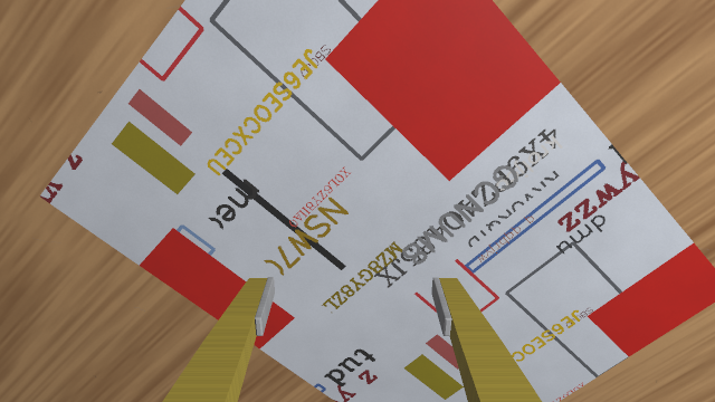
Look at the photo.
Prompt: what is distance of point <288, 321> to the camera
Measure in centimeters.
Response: ~25.1 cm.

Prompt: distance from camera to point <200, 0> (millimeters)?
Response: ~184 mm.

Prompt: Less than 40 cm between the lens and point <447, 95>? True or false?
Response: True.

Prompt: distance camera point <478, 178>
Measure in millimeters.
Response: ~216 mm.

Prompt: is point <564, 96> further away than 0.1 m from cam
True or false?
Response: True.

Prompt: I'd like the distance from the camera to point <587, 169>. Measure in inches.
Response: ~8.4 in.

